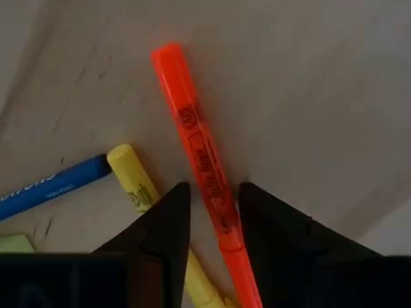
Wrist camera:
**From the end effector's own viewpoint, up or down to point at the yellow crayon at pixel [137, 182]?**
Up

**Left of the end effector or right of it, where's the yellow crayon at pixel [137, 182]?**
Left

**Determine whether the blue crayon at pixel [16, 199] or the orange crayon at pixel [203, 172] is closer to the gripper's fingertip.**
The orange crayon

